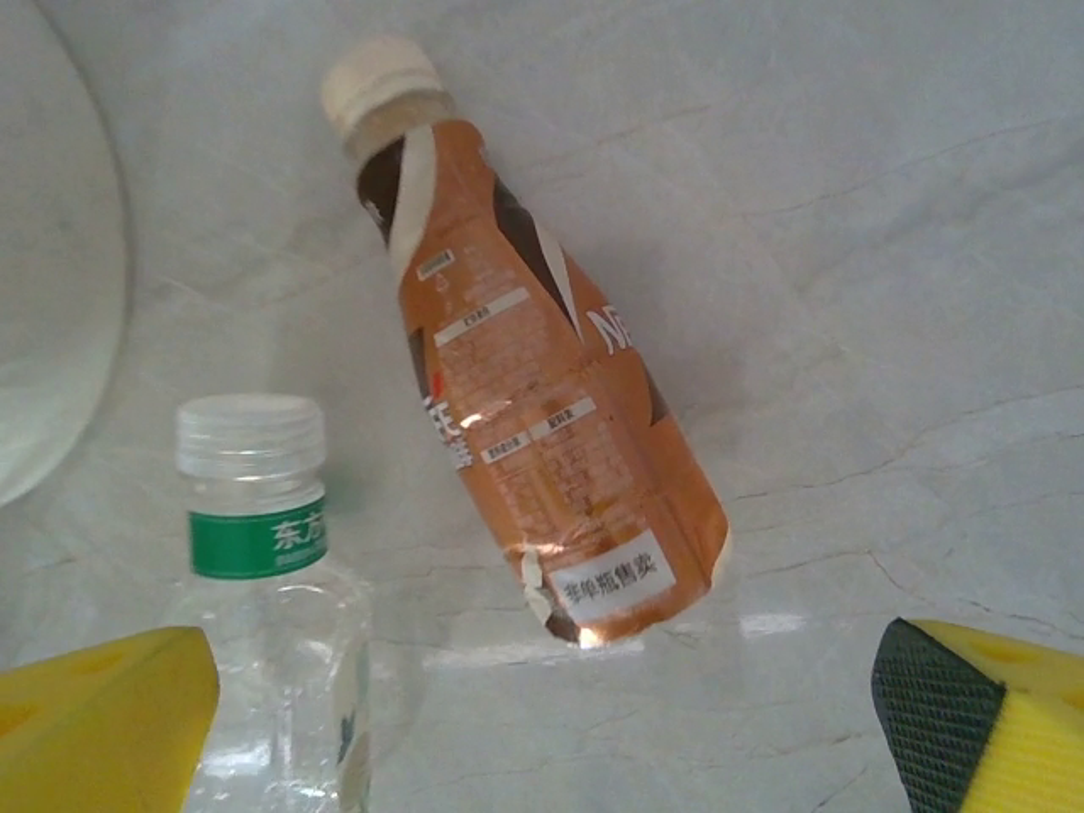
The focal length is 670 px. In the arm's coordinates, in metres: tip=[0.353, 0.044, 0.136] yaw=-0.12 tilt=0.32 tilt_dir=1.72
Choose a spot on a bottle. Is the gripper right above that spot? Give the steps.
Bottle: pixel (588, 486)
Spot straight below the gripper: (566, 519)
Offset right in the picture ≈ 0.005 m
Offset up in the picture ≈ 0.009 m
Picture right, in the arm's axes = (cos(yaw), sin(yaw)) = (cos(-0.12), sin(-0.12)) = (0.993, -0.120)
Picture up, in the arm's axes = (-sin(yaw), cos(yaw)) = (0.120, 0.993)
Move = offset right · picture right + offset up · picture up = 0.005 · (0.993, -0.120) + 0.009 · (0.120, 0.993) = (0.006, 0.008) m
Target = tip + move = (0.353, 0.044) + (0.006, 0.008) = (0.359, 0.052) m
Distance to move = √(0.006² + 0.008²) = 0.010 m
Lined up (within 0.02 m)? 0.010 < 0.02, so yes
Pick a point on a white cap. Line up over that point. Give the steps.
White cap: pixel (385, 68)
Spot straight below the gripper: (566, 519)
Offset right in the picture ≈ -0.049 m
Offset up in the picture ≈ 0.114 m
Picture right, in the arm's axes = (cos(yaw), sin(yaw)) = (cos(-0.12), sin(-0.12)) = (0.993, -0.120)
Picture up, in the arm's axes = (-sin(yaw), cos(yaw)) = (0.120, 0.993)
Move = offset right · picture right + offset up · picture up = -0.049 · (0.993, -0.120) + 0.114 · (0.120, 0.993) = (-0.035, 0.119) m
Target = tip + move = (0.353, 0.044) + (-0.035, 0.119) = (0.318, 0.163) m
Distance to move = √((-0.035)² + 0.119²) = 0.124 m
Lined up to begin with (within 0.02 m)? 0.124 ≥ 0.02, so no
